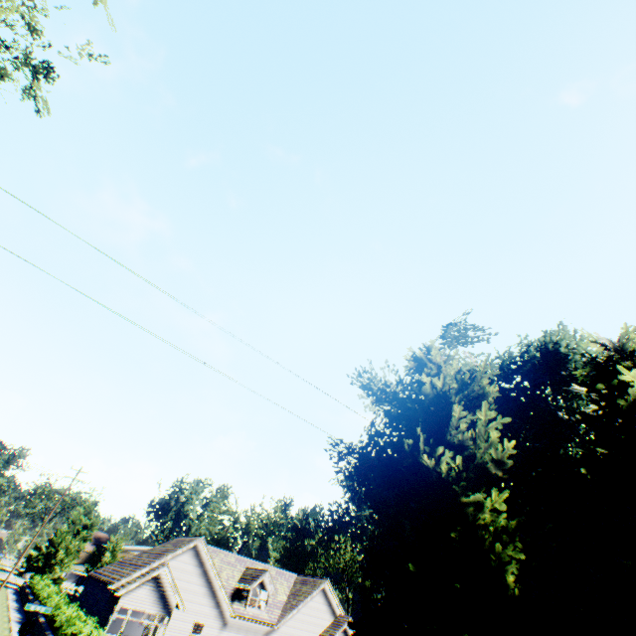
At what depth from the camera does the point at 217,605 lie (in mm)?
27047

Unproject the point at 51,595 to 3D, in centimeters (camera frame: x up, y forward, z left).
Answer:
(-2287, 2619, 2197)

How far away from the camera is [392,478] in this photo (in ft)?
22.4

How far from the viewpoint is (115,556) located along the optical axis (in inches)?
1769

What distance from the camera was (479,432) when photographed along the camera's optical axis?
6645 mm

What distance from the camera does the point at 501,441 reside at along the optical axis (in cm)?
957

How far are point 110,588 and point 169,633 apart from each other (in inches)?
225

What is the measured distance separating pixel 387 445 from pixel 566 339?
681 cm

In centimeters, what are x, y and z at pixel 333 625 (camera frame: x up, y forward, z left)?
(-3068, 3172, -154)

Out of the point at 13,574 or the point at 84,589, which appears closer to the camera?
the point at 84,589

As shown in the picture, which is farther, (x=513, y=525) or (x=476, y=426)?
(x=476, y=426)

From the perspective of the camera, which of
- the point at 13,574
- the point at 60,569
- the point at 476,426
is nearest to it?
the point at 476,426

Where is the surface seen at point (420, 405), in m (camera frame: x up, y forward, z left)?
(-2.32, 8.39, -2.71)

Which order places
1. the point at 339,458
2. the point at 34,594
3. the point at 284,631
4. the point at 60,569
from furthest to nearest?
the point at 60,569
the point at 34,594
the point at 284,631
the point at 339,458

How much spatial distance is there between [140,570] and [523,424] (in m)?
29.6

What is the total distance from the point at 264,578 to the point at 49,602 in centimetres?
1687

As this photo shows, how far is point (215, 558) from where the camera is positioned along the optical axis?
31.7 metres

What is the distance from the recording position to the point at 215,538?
77.9 meters

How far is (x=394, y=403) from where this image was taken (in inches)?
500

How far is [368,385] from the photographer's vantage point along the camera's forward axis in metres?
13.8

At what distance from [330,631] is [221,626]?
11350mm

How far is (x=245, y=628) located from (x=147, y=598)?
9.69 metres

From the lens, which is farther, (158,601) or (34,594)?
(34,594)
